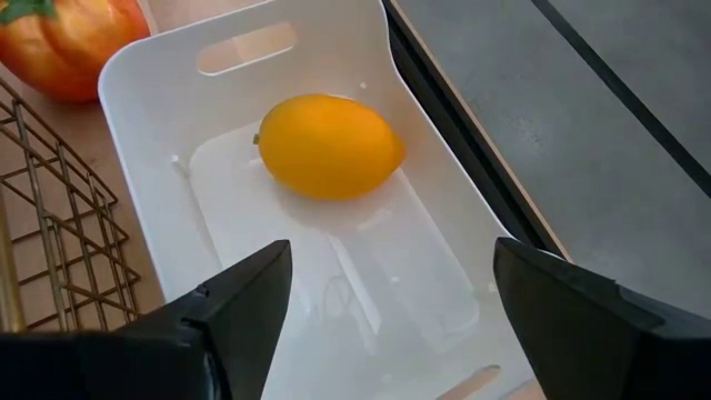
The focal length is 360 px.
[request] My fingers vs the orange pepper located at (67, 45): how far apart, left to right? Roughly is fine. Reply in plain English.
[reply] Around 17 cm to the left.
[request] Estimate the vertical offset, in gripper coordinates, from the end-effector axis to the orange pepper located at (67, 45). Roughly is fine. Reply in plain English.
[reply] In gripper coordinates, the vertical correction needed to align with the orange pepper located at (67, 45) is 7 cm up.
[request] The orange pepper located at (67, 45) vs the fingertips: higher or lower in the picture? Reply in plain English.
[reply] The orange pepper located at (67, 45) is higher in the picture.
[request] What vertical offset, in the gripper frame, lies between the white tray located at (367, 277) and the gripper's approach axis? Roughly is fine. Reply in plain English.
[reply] Around 6 cm down, I think.
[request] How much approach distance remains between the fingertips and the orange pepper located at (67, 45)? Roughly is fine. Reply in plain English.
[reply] The orange pepper located at (67, 45) is 12 cm ahead.
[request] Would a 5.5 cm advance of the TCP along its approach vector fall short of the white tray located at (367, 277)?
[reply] yep
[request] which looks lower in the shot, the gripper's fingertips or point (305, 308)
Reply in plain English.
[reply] In the shot, point (305, 308) appears lower than the gripper's fingertips.
